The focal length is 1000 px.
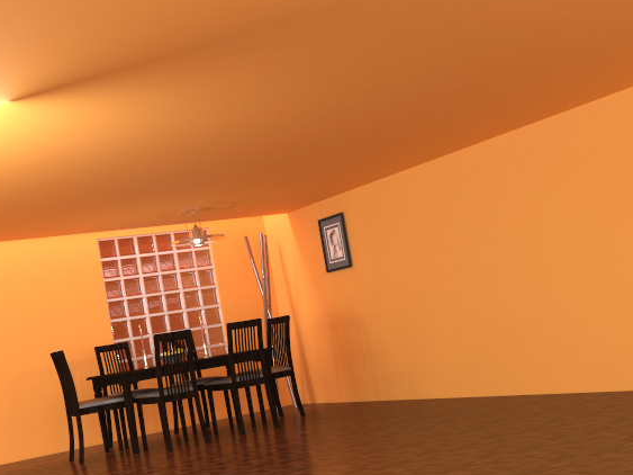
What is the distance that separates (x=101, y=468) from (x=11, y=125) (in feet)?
9.39

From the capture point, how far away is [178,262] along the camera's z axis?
878cm

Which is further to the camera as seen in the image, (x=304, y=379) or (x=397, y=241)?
(x=304, y=379)

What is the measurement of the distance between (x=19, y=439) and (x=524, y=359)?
396 cm

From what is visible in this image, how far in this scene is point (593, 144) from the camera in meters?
6.13

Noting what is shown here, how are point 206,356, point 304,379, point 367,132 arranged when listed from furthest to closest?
point 304,379 → point 206,356 → point 367,132

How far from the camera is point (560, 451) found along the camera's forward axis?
165 inches

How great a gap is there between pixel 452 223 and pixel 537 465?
339cm

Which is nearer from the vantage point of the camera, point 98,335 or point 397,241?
point 397,241

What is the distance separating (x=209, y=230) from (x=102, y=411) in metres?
2.52

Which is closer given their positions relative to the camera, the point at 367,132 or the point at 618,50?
the point at 618,50

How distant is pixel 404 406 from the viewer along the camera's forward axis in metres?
7.24

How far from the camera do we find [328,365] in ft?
28.4

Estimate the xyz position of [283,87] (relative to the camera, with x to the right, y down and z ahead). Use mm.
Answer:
(-144, -647, 4356)

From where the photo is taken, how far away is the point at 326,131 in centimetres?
551

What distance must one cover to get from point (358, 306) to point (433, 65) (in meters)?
3.96

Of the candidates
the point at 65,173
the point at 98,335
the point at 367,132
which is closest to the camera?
the point at 65,173

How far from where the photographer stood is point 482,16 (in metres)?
3.86

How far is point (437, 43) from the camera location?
412 centimetres

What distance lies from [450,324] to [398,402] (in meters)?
0.80

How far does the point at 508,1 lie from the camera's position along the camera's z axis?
373 cm

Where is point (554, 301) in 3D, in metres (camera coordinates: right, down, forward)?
(1.50, 0.41, 6.47)

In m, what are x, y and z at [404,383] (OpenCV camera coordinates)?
(0.68, 1.13, 7.80)
